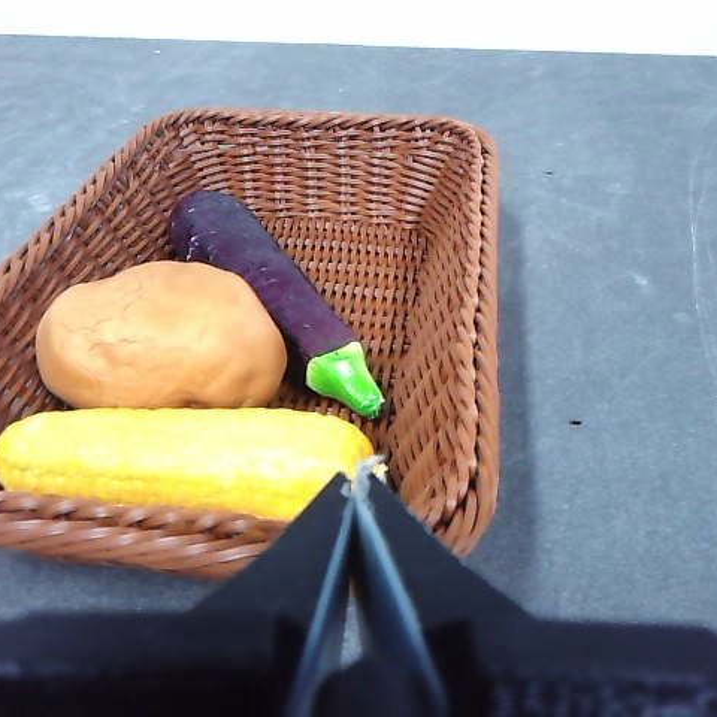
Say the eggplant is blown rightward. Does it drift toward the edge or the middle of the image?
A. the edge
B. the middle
B
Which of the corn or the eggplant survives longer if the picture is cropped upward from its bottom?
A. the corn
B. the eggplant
B
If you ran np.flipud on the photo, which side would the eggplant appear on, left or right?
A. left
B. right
A
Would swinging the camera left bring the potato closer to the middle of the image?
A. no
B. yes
B
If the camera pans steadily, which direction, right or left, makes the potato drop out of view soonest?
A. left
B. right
B
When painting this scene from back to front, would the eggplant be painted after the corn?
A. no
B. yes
A
